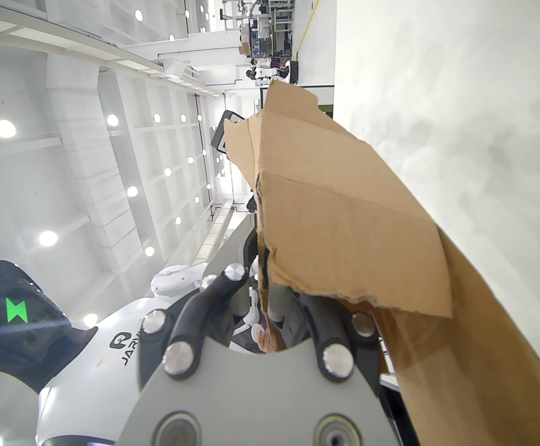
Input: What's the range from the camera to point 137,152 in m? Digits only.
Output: 5.07
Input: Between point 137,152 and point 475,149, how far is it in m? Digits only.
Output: 6.27
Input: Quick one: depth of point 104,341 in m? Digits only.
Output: 0.36
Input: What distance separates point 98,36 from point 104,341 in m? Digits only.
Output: 5.87
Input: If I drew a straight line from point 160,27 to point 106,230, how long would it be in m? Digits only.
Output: 5.40
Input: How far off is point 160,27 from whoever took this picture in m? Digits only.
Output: 4.96
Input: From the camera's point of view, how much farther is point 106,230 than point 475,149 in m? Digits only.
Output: 4.10
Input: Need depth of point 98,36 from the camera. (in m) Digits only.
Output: 3.53
